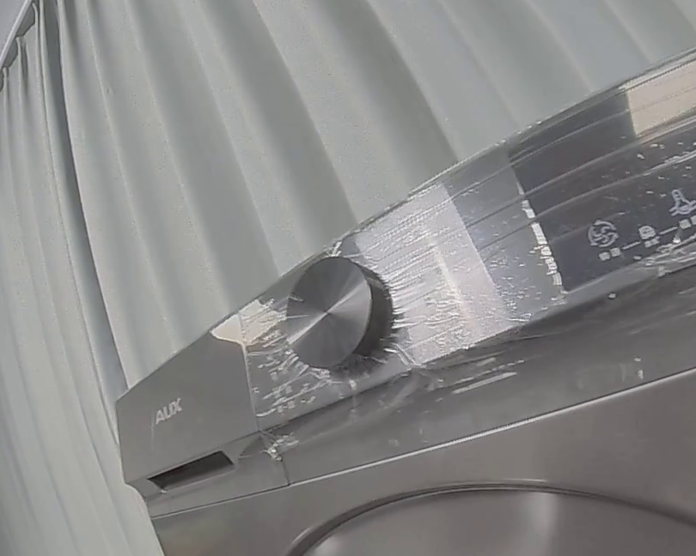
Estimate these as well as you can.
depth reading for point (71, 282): 1.279 metres
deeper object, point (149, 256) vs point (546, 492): point (149, 256)
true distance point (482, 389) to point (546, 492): 0.059 metres
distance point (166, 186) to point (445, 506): 1.019 metres
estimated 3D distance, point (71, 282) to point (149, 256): 0.450 metres
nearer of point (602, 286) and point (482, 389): point (602, 286)
